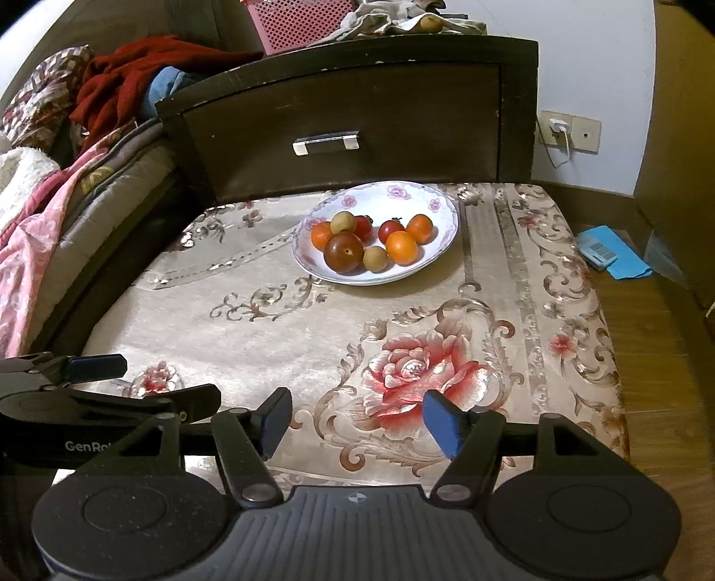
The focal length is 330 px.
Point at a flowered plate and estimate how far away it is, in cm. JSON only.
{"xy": [380, 200], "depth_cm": 40.6}
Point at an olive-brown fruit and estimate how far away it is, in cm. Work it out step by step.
Location: (343, 250)
Opposite edges: (329, 267), (358, 238)
Size in the image = √((358 − 329)² + (267 − 238)²) = 41 px
Real size ≈ 4.2 cm
Distance = focal length × real size / size in the image = 330 × 4.2 / 41 = 33.8 cm
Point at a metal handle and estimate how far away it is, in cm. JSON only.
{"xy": [346, 140], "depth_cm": 38.6}
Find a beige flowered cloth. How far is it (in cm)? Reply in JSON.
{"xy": [500, 325], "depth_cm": 27.2}
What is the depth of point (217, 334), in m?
0.336
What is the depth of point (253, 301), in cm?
35.8
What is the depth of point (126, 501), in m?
0.044
